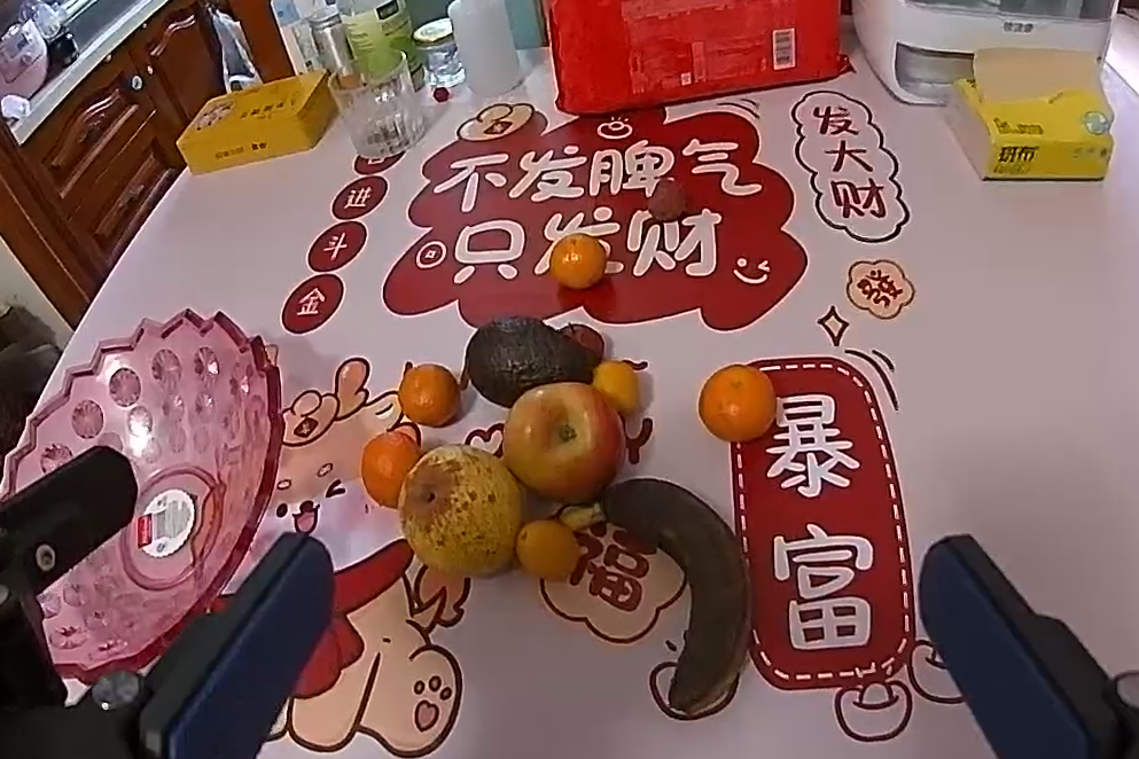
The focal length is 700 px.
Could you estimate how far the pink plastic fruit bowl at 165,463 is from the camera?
approximately 44.0 cm
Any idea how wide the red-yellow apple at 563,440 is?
approximately 6.5 cm
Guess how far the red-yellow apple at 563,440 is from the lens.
approximately 37.4 cm
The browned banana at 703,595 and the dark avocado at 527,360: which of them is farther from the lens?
the dark avocado
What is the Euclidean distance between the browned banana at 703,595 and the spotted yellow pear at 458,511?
approximately 13.1 cm
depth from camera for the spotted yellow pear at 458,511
approximately 34.2 cm
